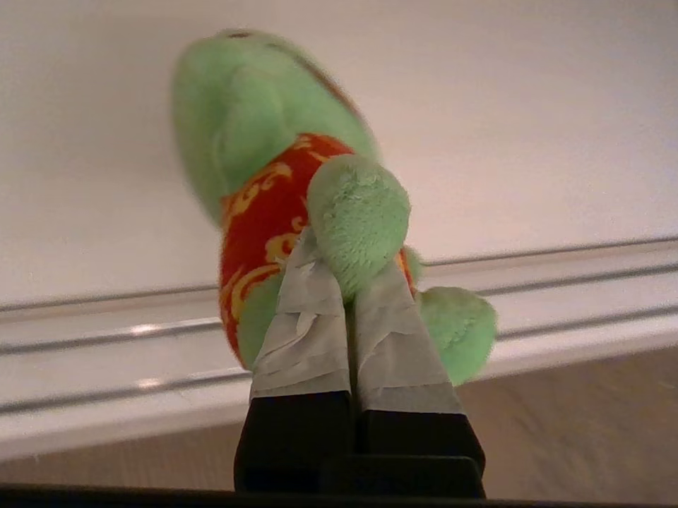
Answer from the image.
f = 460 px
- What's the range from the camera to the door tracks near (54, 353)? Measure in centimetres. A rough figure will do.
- Approx. 31 centimetres.
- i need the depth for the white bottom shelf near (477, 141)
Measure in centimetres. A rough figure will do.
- Approx. 46 centimetres.
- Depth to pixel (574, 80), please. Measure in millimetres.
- Approx. 525 millimetres.
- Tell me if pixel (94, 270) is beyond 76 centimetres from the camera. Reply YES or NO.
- NO.
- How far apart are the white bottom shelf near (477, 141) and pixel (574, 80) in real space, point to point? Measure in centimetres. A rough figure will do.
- Approx. 16 centimetres.
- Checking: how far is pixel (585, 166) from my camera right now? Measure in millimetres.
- Approx. 499 millimetres.
